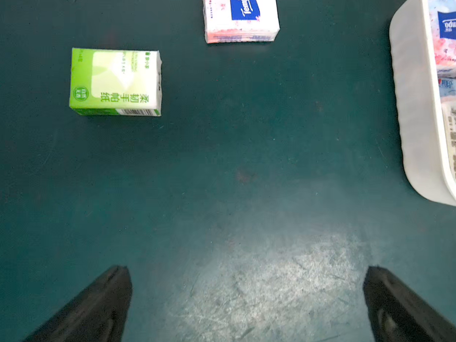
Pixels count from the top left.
[request] Poking the green packet at (115,81) so it moves toward the image's vertical centre line: right or left side? Answer in JSON.
[reply] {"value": "left"}
[request] When the box at (407,119) is dragged toward the photo's centre, which side of it leads, right or left? Answer in JSON.
[reply] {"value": "left"}
